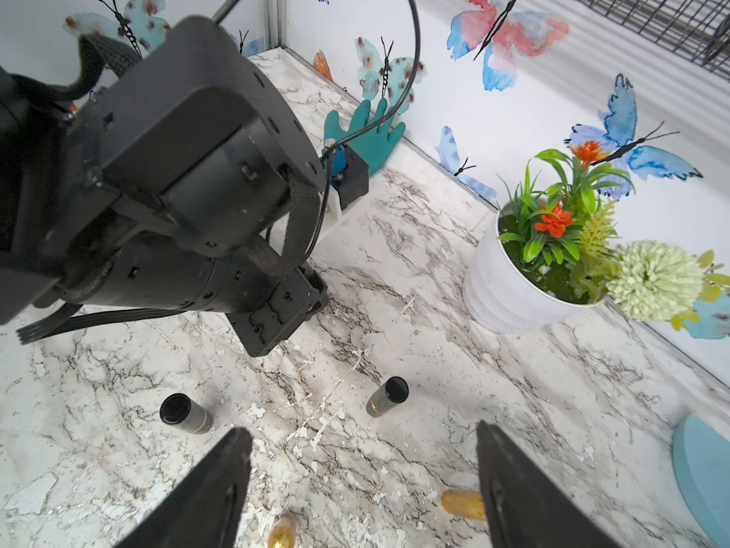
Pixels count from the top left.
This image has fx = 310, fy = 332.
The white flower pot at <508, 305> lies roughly 270 millimeters from the fingertips.
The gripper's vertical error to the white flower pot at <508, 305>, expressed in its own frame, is 83 millimeters down.
